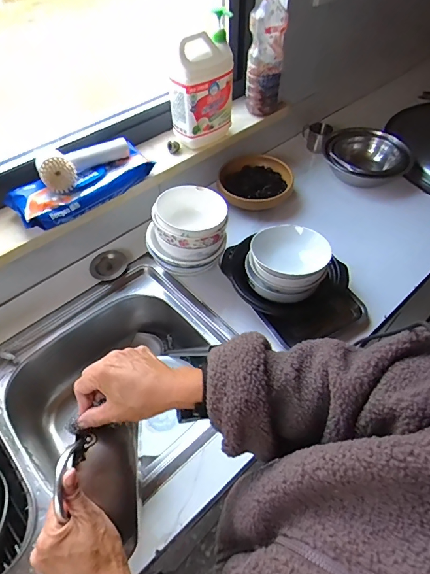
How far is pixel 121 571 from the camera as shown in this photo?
1.194ft

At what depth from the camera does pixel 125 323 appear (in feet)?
3.15

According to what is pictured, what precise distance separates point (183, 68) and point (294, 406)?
721 millimetres

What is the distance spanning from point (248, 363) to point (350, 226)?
2.585 feet

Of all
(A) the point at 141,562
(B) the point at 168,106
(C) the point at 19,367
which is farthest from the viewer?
(B) the point at 168,106

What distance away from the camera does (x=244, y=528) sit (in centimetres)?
37.5

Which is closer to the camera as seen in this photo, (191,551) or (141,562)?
(141,562)

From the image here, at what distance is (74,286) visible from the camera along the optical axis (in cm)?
84.5

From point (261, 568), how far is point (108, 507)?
0.21 meters

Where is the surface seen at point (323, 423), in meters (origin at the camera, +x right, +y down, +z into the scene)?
(0.111, 0.141, 0.381)

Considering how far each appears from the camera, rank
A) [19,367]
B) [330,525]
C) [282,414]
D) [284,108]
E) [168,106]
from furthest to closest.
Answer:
[284,108] > [168,106] > [19,367] > [282,414] > [330,525]

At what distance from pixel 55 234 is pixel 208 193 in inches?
12.93

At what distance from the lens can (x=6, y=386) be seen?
2.391ft

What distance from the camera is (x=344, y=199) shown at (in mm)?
1026

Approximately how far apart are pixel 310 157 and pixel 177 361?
73.9cm

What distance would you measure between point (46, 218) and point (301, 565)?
69.0 centimetres

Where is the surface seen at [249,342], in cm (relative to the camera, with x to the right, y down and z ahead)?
(3.7, 5.9, 39.2)

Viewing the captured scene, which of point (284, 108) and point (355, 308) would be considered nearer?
point (355, 308)

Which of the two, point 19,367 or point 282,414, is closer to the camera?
point 282,414

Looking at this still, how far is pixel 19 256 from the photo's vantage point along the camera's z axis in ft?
2.43

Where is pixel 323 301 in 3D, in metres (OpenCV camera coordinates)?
(0.231, 0.030, 0.790)

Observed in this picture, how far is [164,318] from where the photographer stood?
89.5cm

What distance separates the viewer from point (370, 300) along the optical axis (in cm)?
107.7
